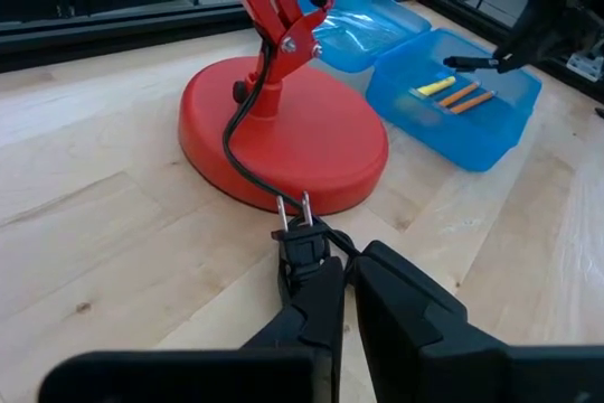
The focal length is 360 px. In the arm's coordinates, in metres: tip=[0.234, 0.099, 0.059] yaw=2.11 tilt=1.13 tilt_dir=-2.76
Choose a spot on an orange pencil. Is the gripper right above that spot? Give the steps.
Orange pencil: pixel (479, 100)
Where the gripper would land: (282, 358)
Error right in the image: about 0.207 m
Error up in the image: about 0.301 m
Image right, in the arm's axes = (cos(yaw), sin(yaw)) = (cos(2.11), sin(2.11)) = (-0.513, 0.858)
Image up, in the arm's axes = (-sin(yaw), cos(yaw)) = (-0.858, -0.513)
Move = error right * image right + error up * image up = 0.207 * (-0.513, 0.858) + 0.301 * (-0.858, -0.513) = (-0.364, 0.023) m
Goal = tip + move = (0.234, 0.099) + (-0.364, 0.023) = (-0.130, 0.122) m
Length of the move = sqrt((-0.364)^2 + 0.023^2) = 0.365 m
Lined up (within 0.02 m)? 0.365 >= 0.02, so no
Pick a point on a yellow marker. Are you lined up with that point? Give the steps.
Yellow marker: pixel (441, 83)
Where the gripper would land: (282, 358)
Error right in the image: about 0.161 m
Error up in the image: about 0.314 m
Image right, in the arm's axes = (cos(yaw), sin(yaw)) = (cos(2.11), sin(2.11)) = (-0.513, 0.858)
Image up, in the arm's axes = (-sin(yaw), cos(yaw)) = (-0.858, -0.513)
Move = error right * image right + error up * image up = 0.161 * (-0.513, 0.858) + 0.314 * (-0.858, -0.513) = (-0.352, -0.023) m
Goal = tip + move = (0.234, 0.099) + (-0.352, -0.023) = (-0.118, 0.076) m
Length of the move = sqrt((-0.352)^2 + (-0.023)^2) = 0.353 m
Lined up (within 0.02 m)? 0.353 >= 0.02, so no
